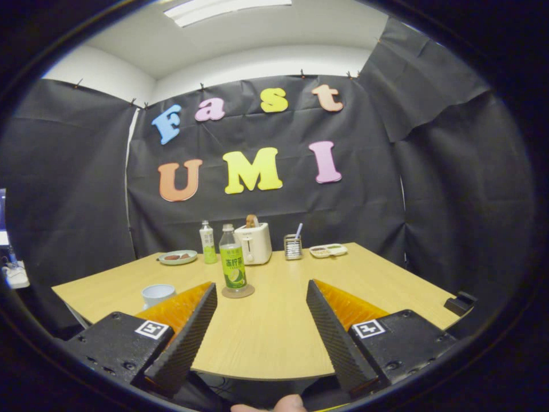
sensor-to-surface at x=275, y=126 distance ... 105.9 cm
the surface at x=163, y=116 camera distance ... 110.4 cm
the surface at x=218, y=126 observed depth ... 108.0 cm
the surface at x=237, y=203 camera range ... 102.8 cm
3D dist the surface at x=218, y=126 to the surface at x=275, y=126 ... 38.0 cm
